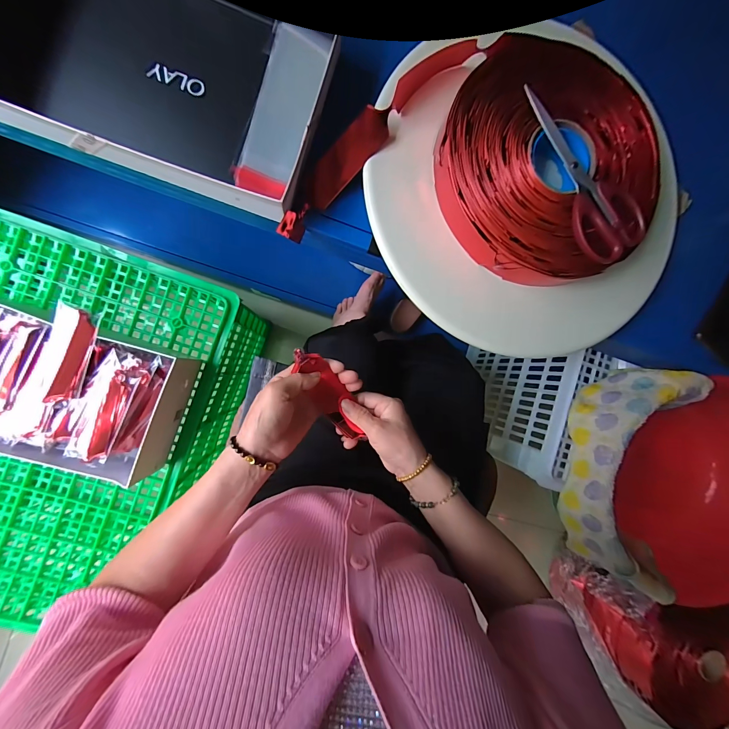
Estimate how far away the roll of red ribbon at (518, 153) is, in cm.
36.0
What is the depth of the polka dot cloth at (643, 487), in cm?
47.1
